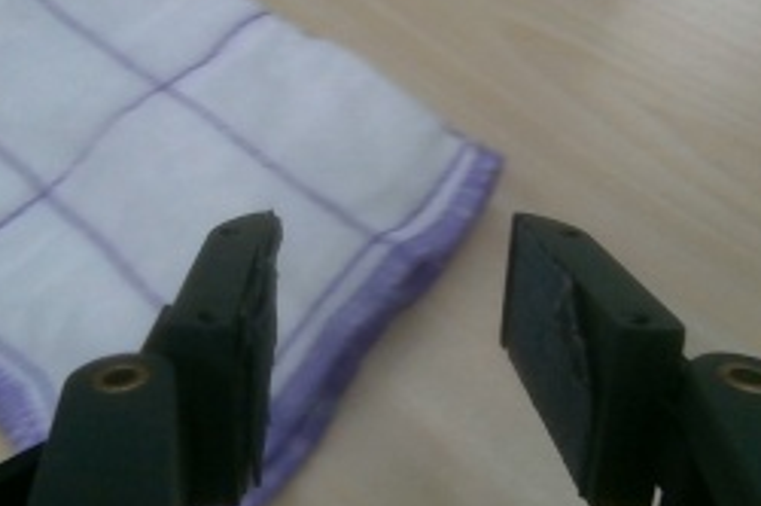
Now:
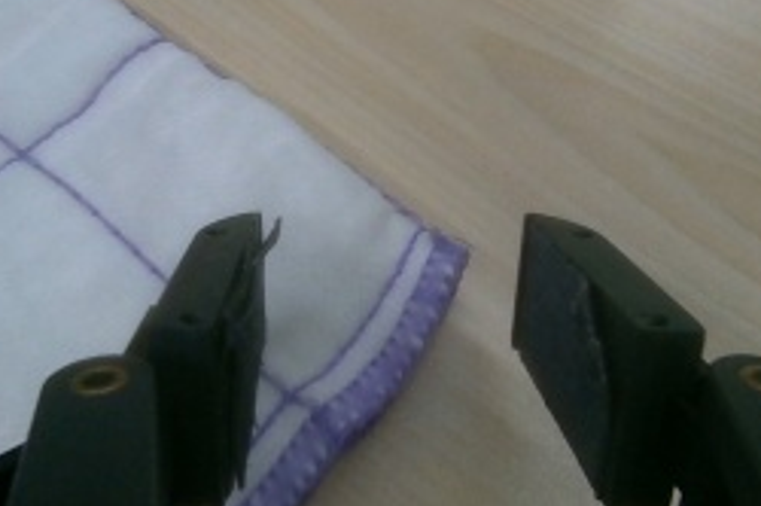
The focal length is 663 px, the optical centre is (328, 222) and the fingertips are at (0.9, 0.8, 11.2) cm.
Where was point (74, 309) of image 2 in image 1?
[209, 191]
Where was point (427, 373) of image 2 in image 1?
[477, 238]
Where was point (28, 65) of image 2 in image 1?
[168, 25]
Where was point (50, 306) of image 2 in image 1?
[191, 188]
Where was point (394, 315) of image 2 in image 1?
[450, 195]
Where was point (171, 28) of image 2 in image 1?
[275, 5]
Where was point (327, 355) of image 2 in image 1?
[402, 216]
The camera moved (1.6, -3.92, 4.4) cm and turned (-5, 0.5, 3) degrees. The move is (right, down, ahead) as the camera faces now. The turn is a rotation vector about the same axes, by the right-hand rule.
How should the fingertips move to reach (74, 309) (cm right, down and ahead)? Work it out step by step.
In image 1: (209, 191)
Lens distortion: small
Corrected for the turn = (209, 191) rotated by (5, -0.5, -3) degrees = (199, 139)
Parallax in y = 139 - 309 = -170 px
Pixels from centre = 139 - 222 = -83 px
Depth = (focal length * move down - pixels from centre * move ahead) / parallax = (663 * (-3.92) - (-83) * 4.4) / (-170) = (-2598.96 - (-365.2)) / (-170) = -2233.76 / (-170) = 13.1 cm
Right of the camera = (x - centre x) * depth / focal length = (74 - 328) * 13.1 / 663 = -5.0 cm
Down from the camera = (y - centre y) * depth / focal length = (309 - 222) * 13.1 / 663 = 1.7 cm
Offset = (right, down, depth) - fingertips = (-5.0, 1.7, 13.1) - (0.9, 0.8, 11.2) = (-5.9, 0.9, 1.9) cm
Would the fingertips close on that exact spot? no
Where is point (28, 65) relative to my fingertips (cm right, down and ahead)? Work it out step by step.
In image 1: (168, 25)
Lens distortion: small
Corrected for the turn = (168, 25) rotated by (5, -0.5, -3) degrees = (145, -31)
Parallax in x = 145 - 28 = 117 px
Pixels from centre = 145 - 328 = -183 px
Depth = (focal length * move right - pixels from centre * move ahead) / parallax = (663 * 1.6 - (-183) * 4.4) / 117 = (1060.8 - (-805.2)) / 117 = 1866 / 117 = 15.9 cm
Right of the camera = (x - centre x) * depth / focal length = (28 - 328) * 15.9 / 663 = -7.2 cm
Down from the camera = (y - centre y) * depth / focal length = (65 - 222) * 15.9 / 663 = -3.8 cm
Offset = (right, down, depth) - fingertips = (-7.2, -3.8, 15.9) - (0.9, 0.8, 11.2) = (-8.1, -4.6, 4.7) cm
Would the fingertips close on that exact spot? no
